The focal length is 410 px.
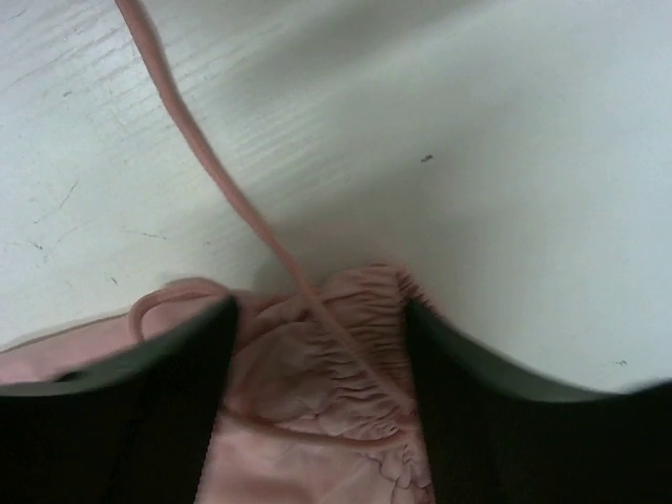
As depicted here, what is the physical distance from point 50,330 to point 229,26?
5.31 inches

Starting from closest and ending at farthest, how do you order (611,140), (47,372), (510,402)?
(510,402) < (611,140) < (47,372)

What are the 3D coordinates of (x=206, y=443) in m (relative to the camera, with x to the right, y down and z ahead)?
(-0.038, 0.054, 0.119)

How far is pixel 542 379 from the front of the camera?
7.6 cm

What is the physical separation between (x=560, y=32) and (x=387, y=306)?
0.341ft

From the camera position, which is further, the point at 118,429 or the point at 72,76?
the point at 72,76

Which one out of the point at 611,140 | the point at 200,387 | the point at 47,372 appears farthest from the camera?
the point at 47,372

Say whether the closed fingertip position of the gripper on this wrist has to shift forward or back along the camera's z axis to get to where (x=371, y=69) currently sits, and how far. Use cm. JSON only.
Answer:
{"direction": "back", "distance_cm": 2.3}

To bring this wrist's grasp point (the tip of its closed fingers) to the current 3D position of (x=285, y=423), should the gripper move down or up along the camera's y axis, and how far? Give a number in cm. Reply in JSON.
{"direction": "down", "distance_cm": 4.8}

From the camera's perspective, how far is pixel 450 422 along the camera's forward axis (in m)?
0.09

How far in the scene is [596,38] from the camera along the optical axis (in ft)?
0.41

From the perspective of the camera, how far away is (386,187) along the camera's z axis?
144 millimetres

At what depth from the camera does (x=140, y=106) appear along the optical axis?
0.418ft

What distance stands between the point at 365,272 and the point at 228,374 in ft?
0.21

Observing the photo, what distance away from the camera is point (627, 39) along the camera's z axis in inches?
4.97

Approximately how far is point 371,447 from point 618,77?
6.27 inches

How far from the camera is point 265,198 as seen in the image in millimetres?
144

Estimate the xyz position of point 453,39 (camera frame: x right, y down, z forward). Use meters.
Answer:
(0.035, -0.066, 0.124)

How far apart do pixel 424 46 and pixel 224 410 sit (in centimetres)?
14.5

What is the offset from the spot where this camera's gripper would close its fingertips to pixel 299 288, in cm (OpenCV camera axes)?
(-0.7, -0.5, 0.5)

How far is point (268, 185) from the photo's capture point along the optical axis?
14.1cm

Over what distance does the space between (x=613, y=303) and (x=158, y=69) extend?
0.19 m

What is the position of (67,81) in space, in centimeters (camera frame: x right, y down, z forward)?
(-8.1, -5.4, 12.3)

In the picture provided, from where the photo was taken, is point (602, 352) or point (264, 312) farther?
point (602, 352)

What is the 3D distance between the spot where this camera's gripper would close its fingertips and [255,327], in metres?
0.03

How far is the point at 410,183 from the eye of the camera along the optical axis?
0.14 meters

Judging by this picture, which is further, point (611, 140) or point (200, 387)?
point (611, 140)
